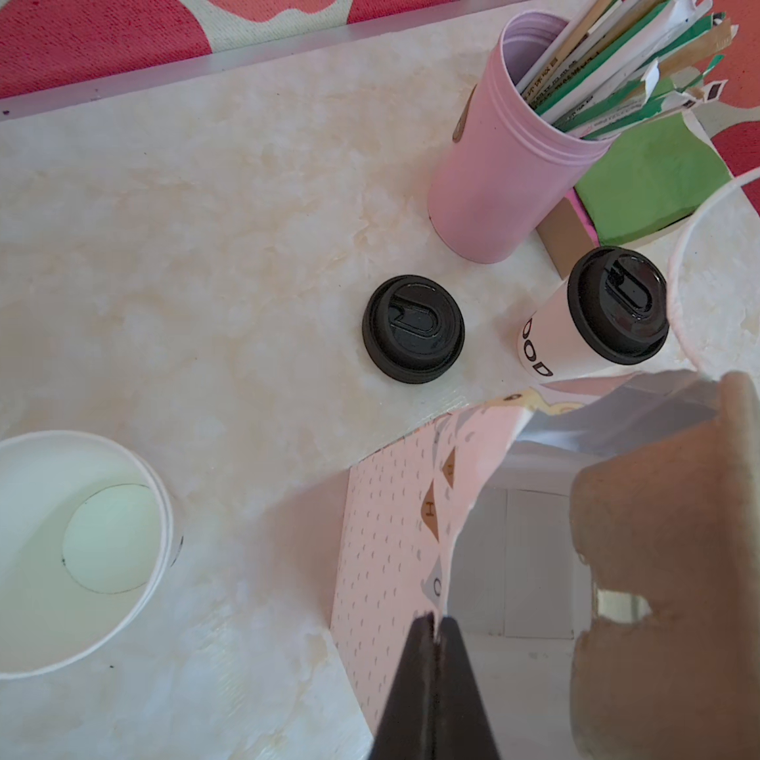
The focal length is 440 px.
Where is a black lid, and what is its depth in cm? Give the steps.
Location: (414, 324)
Edges: (376, 364), (448, 293)
Apparent size = sqrt((448 - 376)**2 + (364 - 293)**2) = 101 px
Real size ~ 8.6 cm
Distance from the camera = focal length * real size / apparent size = 440 * 8.6 / 101 = 37.5 cm
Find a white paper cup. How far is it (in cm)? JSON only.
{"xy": [42, 543], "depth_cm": 24.2}
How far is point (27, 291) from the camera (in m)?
0.31
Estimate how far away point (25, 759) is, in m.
0.25
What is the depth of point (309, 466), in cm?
34.1
